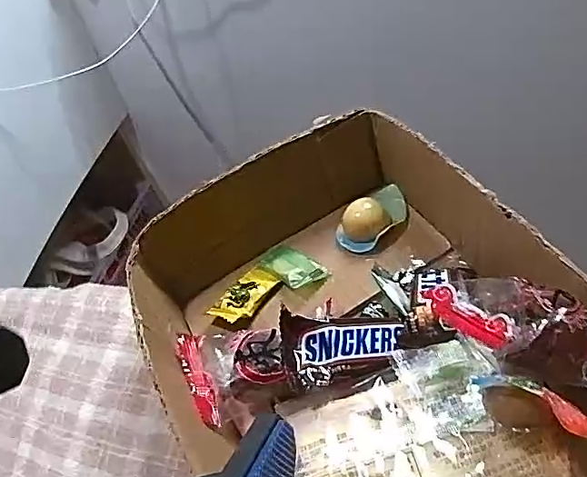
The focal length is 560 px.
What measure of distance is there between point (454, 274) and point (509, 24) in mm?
382

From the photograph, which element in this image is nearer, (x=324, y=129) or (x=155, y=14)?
(x=324, y=129)

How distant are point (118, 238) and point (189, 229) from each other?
1.750 ft

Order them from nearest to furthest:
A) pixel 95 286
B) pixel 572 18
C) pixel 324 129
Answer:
pixel 324 129 < pixel 95 286 < pixel 572 18

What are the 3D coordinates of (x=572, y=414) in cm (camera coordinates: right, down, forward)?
(9.7, 6.3, 17.4)

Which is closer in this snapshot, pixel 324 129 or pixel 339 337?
pixel 339 337

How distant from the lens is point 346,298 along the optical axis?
1.004 ft

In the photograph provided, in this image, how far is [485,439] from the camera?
196 mm

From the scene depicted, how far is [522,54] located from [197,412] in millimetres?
506

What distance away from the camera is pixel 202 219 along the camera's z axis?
1.066 feet

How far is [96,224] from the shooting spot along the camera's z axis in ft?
2.842

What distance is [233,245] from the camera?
0.344m

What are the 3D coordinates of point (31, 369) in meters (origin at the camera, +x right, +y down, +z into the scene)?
(-0.191, 0.085, 0.360)

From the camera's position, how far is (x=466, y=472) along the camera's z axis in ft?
0.623

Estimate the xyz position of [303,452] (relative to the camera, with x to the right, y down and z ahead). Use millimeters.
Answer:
(1, 88, 222)

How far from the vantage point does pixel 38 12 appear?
627 millimetres

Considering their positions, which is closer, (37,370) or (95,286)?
(37,370)

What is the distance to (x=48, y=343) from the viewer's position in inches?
14.55

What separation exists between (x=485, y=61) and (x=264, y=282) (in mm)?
404

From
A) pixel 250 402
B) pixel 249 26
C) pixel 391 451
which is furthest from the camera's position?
pixel 249 26

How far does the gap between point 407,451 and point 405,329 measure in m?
0.057

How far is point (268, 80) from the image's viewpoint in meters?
0.698

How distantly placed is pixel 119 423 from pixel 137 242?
0.106 m
